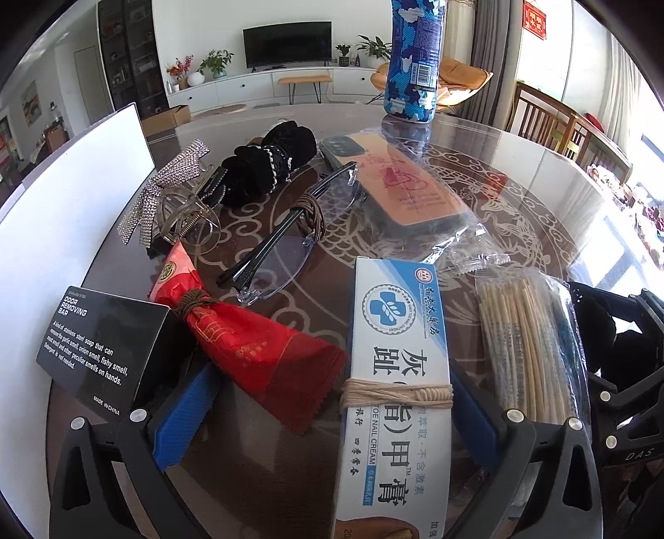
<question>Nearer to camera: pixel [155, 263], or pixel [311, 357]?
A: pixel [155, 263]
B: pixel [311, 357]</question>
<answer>B</answer>
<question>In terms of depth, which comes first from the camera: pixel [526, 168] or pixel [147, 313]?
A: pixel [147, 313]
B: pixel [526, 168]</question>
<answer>A</answer>
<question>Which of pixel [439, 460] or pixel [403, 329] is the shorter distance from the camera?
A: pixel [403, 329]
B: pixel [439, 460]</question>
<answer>B</answer>
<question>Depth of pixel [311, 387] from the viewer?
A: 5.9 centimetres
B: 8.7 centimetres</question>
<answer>B</answer>
